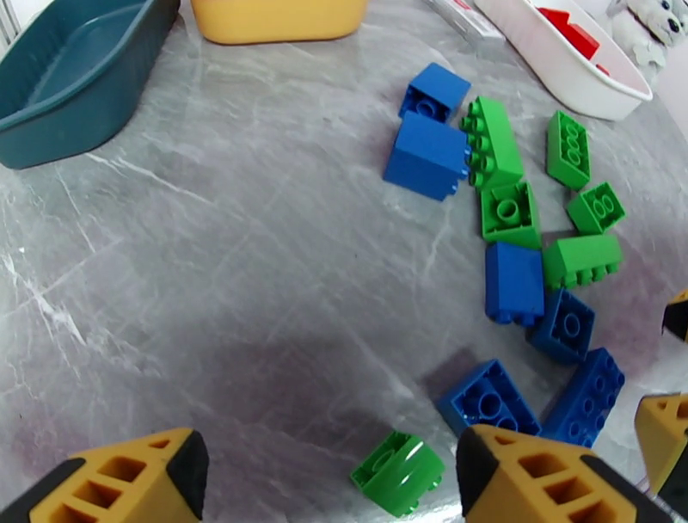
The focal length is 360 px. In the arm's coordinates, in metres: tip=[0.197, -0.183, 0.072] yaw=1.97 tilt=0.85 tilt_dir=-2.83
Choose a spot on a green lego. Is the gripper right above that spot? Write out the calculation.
Green lego: pixel (402, 469)
Spot straight below the gripper: (322, 429)
Gap right in the image ≈ 0.029 m
Gap up in the image ≈ -0.016 m
Image right, in the arm's axes = (cos(yaw), sin(yaw)) = (cos(1.97), sin(1.97)) = (-0.389, 0.921)
Image up, in the arm's axes = (-sin(yaw), cos(yaw)) = (-0.921, -0.389)
Move = gap right * image right + gap up * image up = 0.029 * (-0.389, 0.921) + (-0.016) * (-0.921, -0.389) = (0.003, 0.033) m
Target = tip + move = (0.197, -0.183) + (0.003, 0.033) = (0.200, -0.150) m
Distance to move = sqrt(0.003^2 + 0.033^2) = 0.033 m
Lined up (within 0.02 m)? 0.033 >= 0.02, so no
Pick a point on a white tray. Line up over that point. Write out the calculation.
White tray: pixel (591, 93)
Spot straight below the gripper: (322, 429)
Gap right in the image ≈ 0.235 m
Gap up in the image ≈ 0.245 m
Image right, in the arm's axes = (cos(yaw), sin(yaw)) = (cos(1.97), sin(1.97)) = (-0.389, 0.921)
Image up, in the arm's axes = (-sin(yaw), cos(yaw)) = (-0.921, -0.389)
Move = gap right * image right + gap up * image up = 0.235 * (-0.389, 0.921) + 0.245 * (-0.921, -0.389) = (-0.317, 0.121) m
Target = tip + move = (0.197, -0.183) + (-0.317, 0.121) = (-0.120, -0.062) m
Distance to move = sqrt((-0.317)^2 + 0.121^2) = 0.339 m
Lined up before the move (within 0.02 m)? 0.339 >= 0.02, so no
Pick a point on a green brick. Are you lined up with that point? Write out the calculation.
Green brick: pixel (507, 206)
Spot straight below the gripper: (322, 429)
Gap right in the image ≈ 0.104 m
Gap up in the image ≈ 0.116 m
Image right, in the arm's axes = (cos(yaw), sin(yaw)) = (cos(1.97), sin(1.97)) = (-0.389, 0.921)
Image up, in the arm's axes = (-sin(yaw), cos(yaw)) = (-0.921, -0.389)
Move = gap right * image right + gap up * image up = 0.104 * (-0.389, 0.921) + 0.116 * (-0.921, -0.389) = (-0.147, 0.051) m
Target = tip + move = (0.197, -0.183) + (-0.147, 0.051) = (0.050, -0.132) m
Distance to move = sqrt((-0.147)^2 + 0.051^2) = 0.156 m
Lined up (within 0.02 m)? 0.156 >= 0.02, so no
